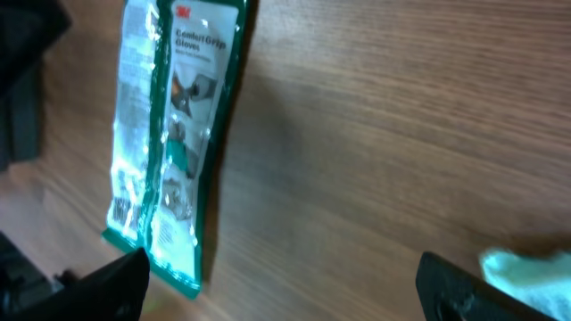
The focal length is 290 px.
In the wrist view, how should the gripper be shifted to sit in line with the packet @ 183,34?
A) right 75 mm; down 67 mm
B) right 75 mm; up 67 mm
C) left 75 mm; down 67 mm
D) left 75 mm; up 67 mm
D)
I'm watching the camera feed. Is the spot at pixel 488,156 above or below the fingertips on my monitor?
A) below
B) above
B)
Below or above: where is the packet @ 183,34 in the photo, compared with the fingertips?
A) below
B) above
B)
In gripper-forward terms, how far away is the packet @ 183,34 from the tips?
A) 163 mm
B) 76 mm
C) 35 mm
A)
